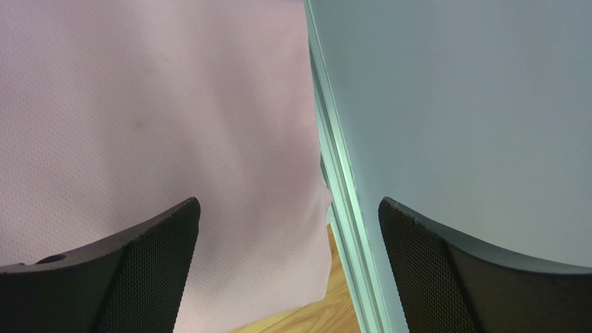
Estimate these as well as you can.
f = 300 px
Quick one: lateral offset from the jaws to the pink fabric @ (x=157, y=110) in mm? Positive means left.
+77
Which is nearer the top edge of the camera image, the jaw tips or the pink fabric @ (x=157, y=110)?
The pink fabric @ (x=157, y=110)
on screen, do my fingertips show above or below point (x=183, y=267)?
Above
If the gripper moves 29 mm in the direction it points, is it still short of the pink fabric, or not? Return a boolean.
True
